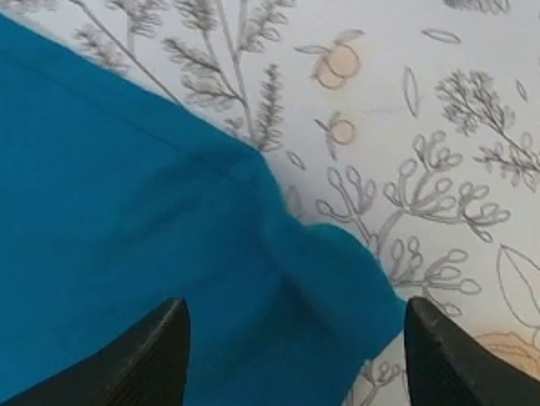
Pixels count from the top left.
depth reading for the spot at (368, 294):
20 cm
the spot at (116, 11) z distance from camera:
21 cm
sensor-to-spot at (308, 307) distance:
20 cm
the spot at (165, 267) camera distance:
20 cm
estimated depth of the spot at (216, 261):
20 cm
sensor-to-spot at (49, 194) distance:
20 cm
